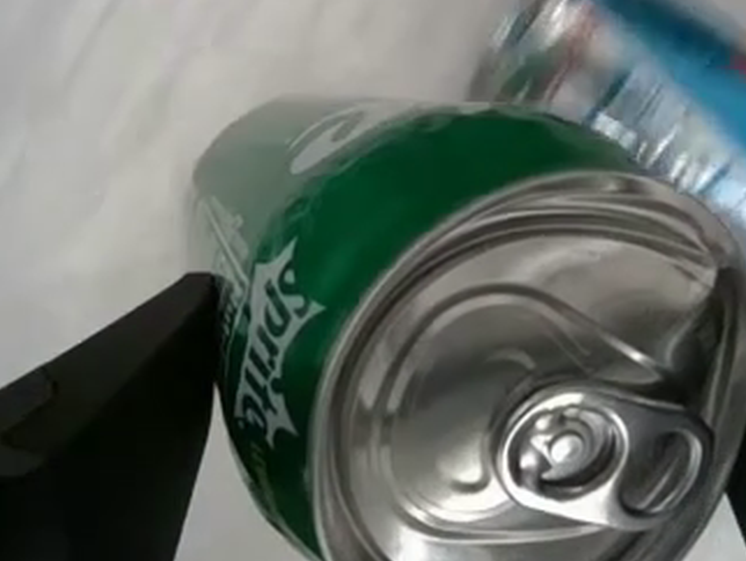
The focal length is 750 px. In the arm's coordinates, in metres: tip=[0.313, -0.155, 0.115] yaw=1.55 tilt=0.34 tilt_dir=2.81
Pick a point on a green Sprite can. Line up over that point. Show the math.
Green Sprite can: pixel (476, 376)
Spot straight below the gripper: (434, 305)
Error right in the image ≈ -0.003 m
Error up in the image ≈ 0.000 m
Image right, in the arm's axes = (cos(yaw), sin(yaw)) = (cos(1.55), sin(1.55)) = (0.021, 1.000)
Image up, in the arm's axes = (-sin(yaw), cos(yaw)) = (-1.000, 0.021)
Move = error right × image right + error up × image up = -0.003 × (0.021, 1.000) + 0.000 × (-1.000, 0.021) = (0.000, -0.003) m
Target = tip + move = (0.313, -0.155) + (0.000, -0.003) = (0.313, -0.158) m
Distance to move = √(0.000² + (-0.003)²) = 0.003 m
Lined up to begin with (within 0.02 m)? 0.003 < 0.02, so yes
